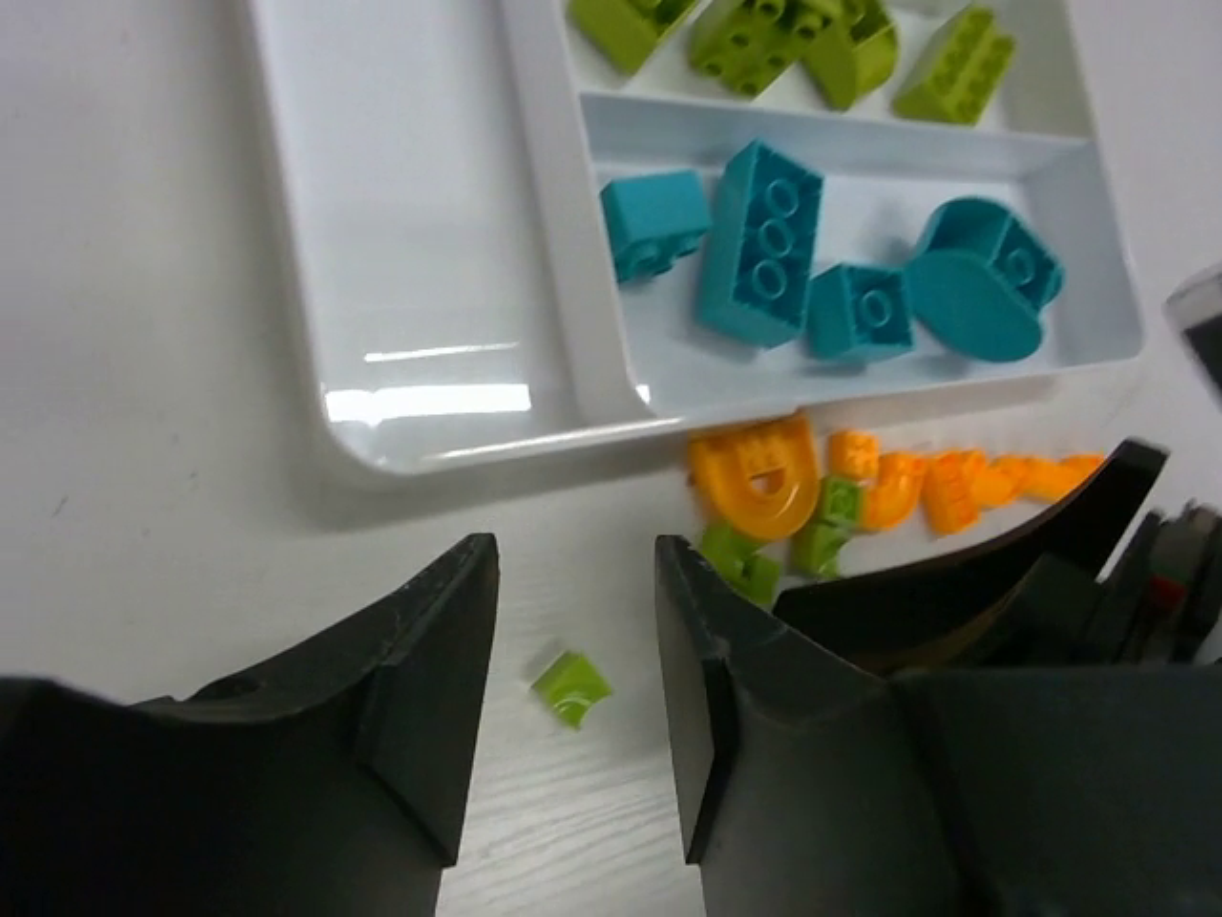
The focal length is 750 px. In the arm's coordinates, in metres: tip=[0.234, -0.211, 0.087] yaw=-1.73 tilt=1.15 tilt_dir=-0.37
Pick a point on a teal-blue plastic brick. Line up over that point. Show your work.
Teal-blue plastic brick: at (766, 205)
Where the gripper would land: (478, 577)
Error right in the image ~ 0.088 m
Error up in the image ~ 0.127 m
Image right, in the arm's axes = (cos(yaw), sin(yaw)) = (cos(-1.73), sin(-1.73)) = (-0.159, -0.987)
Image up, in the arm's axes = (-sin(yaw), cos(yaw)) = (0.987, -0.159)
Move = error right * image right + error up * image up = 0.088 * (-0.159, -0.987) + 0.127 * (0.987, -0.159) = (0.111, -0.107) m
Goal = tip + move = (0.234, -0.211) + (0.111, -0.107) = (0.345, -0.318) m
Distance to move = sqrt(0.111**2 + (-0.107)**2) = 0.154 m
Already lined up (within 0.02 m)? 0.154 >= 0.02, so no
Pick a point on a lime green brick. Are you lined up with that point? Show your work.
Lime green brick: at (957, 77)
Where the gripper would land: (478, 577)
Error right in the image ~ 0.188 m
Error up in the image ~ 0.210 m
Image right, in the arm's axes = (cos(yaw), sin(yaw)) = (cos(-1.73), sin(-1.73)) = (-0.159, -0.987)
Image up, in the arm's axes = (-sin(yaw), cos(yaw)) = (0.987, -0.159)
Move = error right * image right + error up * image up = 0.188 * (-0.159, -0.987) + 0.210 * (0.987, -0.159) = (0.177, -0.219) m
Goal = tip + move = (0.234, -0.211) + (0.177, -0.219) = (0.411, -0.430) m
Distance to move = sqrt(0.177**2 + (-0.219)**2) = 0.282 m
Lined up (within 0.02 m)? 0.282 >= 0.02, so no
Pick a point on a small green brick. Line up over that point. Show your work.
Small green brick: at (753, 574)
Where the gripper would land: (478, 577)
Error right in the image ~ 0.094 m
Error up in the image ~ 0.003 m
Image right, in the arm's axes = (cos(yaw), sin(yaw)) = (cos(-1.73), sin(-1.73)) = (-0.159, -0.987)
Image up, in the arm's axes = (-sin(yaw), cos(yaw)) = (0.987, -0.159)
Move = error right * image right + error up * image up = 0.094 * (-0.159, -0.987) + 0.003 * (0.987, -0.159) = (-0.012, -0.093) m
Goal = tip + move = (0.234, -0.211) + (-0.012, -0.093) = (0.222, -0.304) m
Distance to move = sqrt((-0.012)**2 + (-0.093)**2) = 0.094 m
Already lined up (within 0.02 m)? 0.094 >= 0.02, so no
